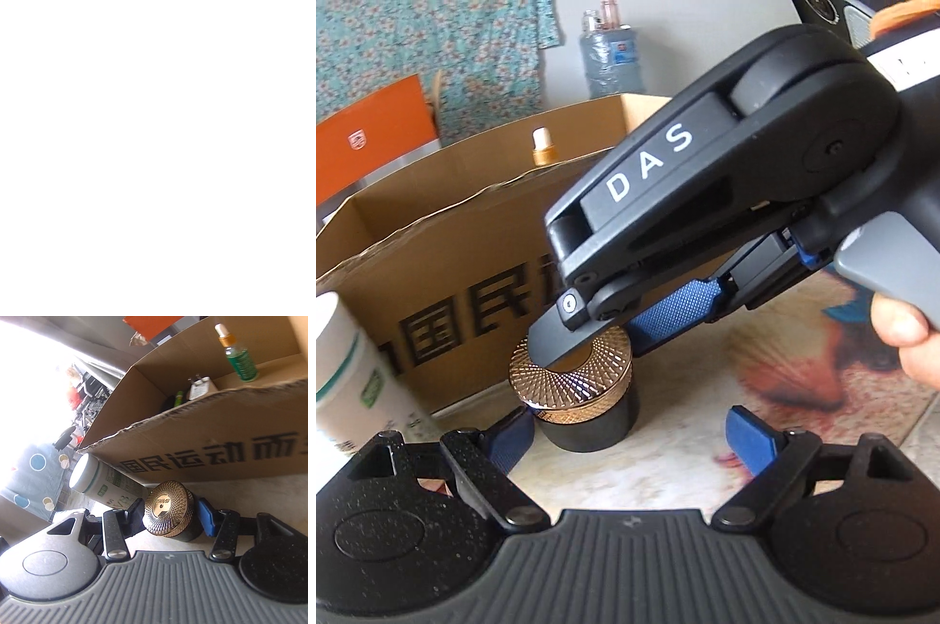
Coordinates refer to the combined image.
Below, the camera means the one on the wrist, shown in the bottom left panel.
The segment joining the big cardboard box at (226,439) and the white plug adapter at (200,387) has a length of 13.7 cm.
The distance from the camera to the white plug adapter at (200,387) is 21.4 cm.
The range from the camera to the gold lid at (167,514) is 13.8 cm.
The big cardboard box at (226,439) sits 11.2 cm from the camera.
